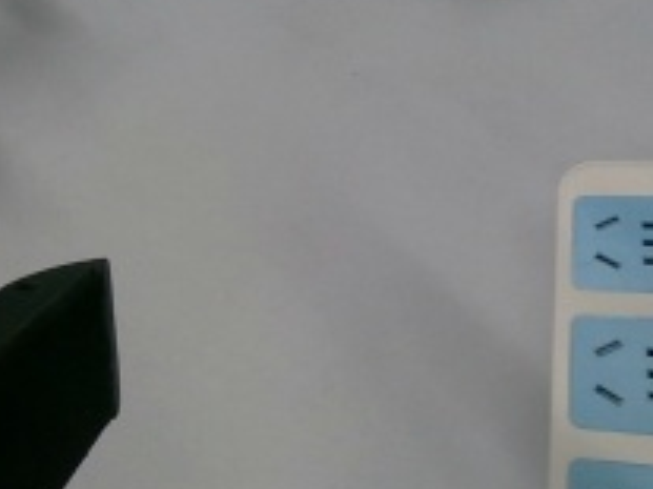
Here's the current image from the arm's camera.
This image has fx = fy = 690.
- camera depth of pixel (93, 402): 0.087 m
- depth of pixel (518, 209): 0.254 m
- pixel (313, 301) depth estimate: 0.261 m
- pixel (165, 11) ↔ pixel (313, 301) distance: 0.203 m
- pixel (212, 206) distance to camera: 0.297 m
